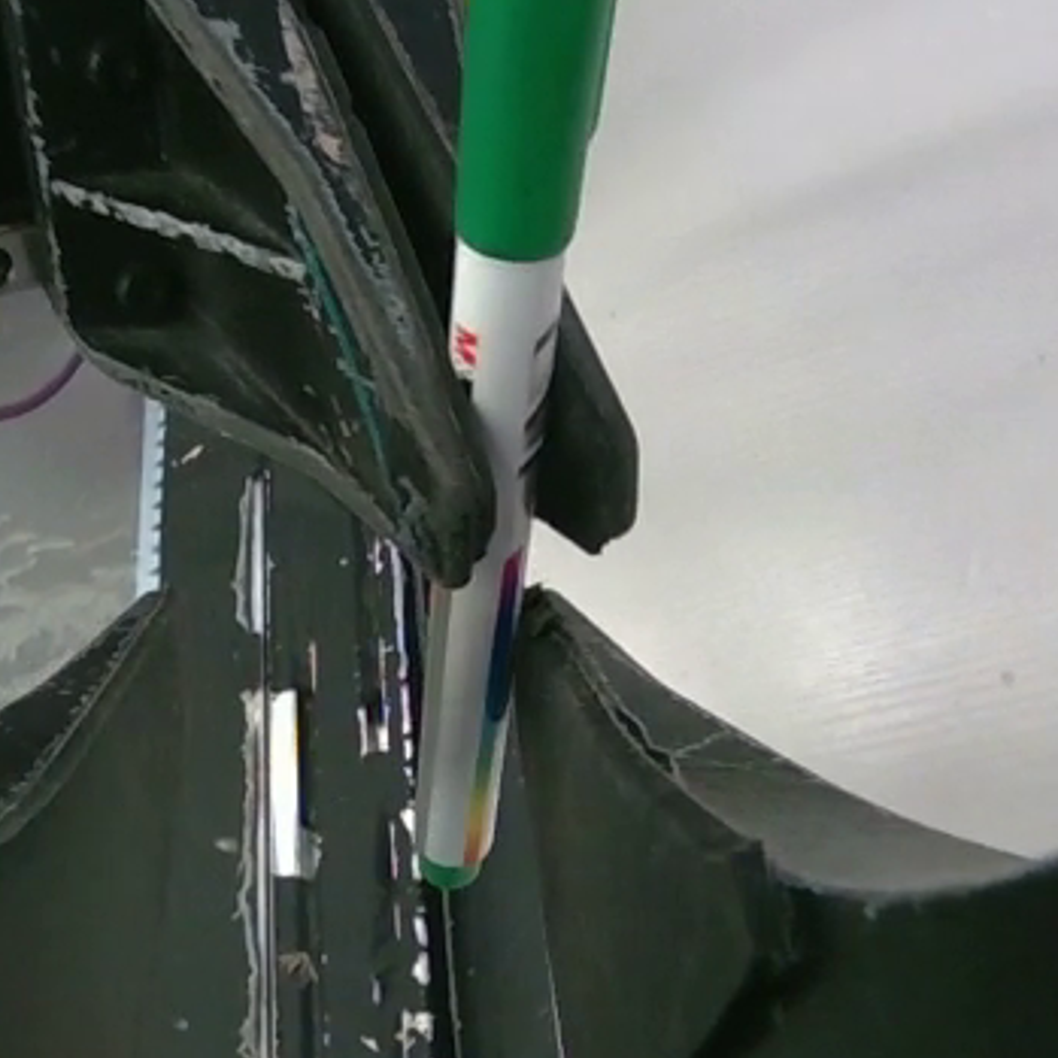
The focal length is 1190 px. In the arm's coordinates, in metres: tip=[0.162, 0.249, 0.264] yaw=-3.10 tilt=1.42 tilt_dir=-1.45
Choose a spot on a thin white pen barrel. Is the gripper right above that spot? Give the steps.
Thin white pen barrel: at (504, 313)
Spot straight below the gripper: (760, 906)
Error right in the picture ≈ 0.038 m, after correcting for the viewing angle (in raw pixels, the point is left of the landing spot)
Error up in the picture ≈ 0.005 m
Picture right, in the arm's axes = (cos(yaw), sin(yaw)) = (cos(-3.10), sin(-3.10)) = (-0.999, -0.042)
Picture up, in the arm's axes = (-sin(yaw), cos(yaw)) = (0.042, -0.999)
Move = error right × picture right + error up × picture up = 0.038 × (-0.999, -0.042) + 0.005 × (0.042, -0.999) = (-0.038, -0.007) m
Target = tip + move = (0.162, 0.249) + (-0.038, -0.007) = (0.124, 0.242) m
Distance to move = √((-0.038)² + (-0.007)²) = 0.039 m
Lined up (within 0.02 m)? 0.039 ≥ 0.02, so no
